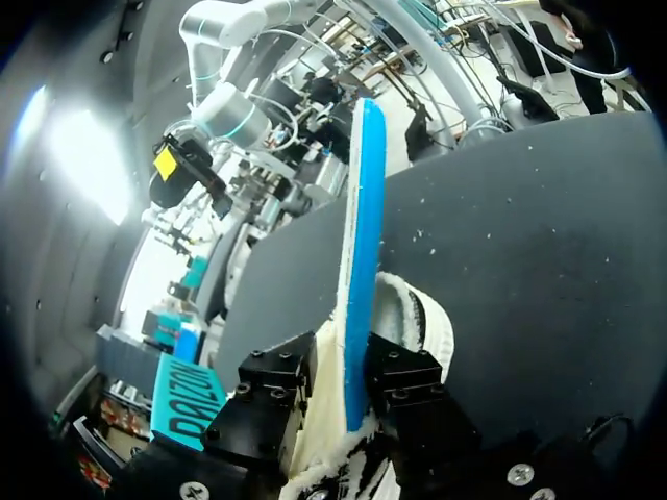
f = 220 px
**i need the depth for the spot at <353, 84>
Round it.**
around 133 inches

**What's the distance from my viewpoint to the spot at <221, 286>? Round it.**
around 42 inches

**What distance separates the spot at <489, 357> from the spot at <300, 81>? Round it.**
around 234 inches

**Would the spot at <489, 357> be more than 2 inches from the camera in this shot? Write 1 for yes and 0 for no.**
1

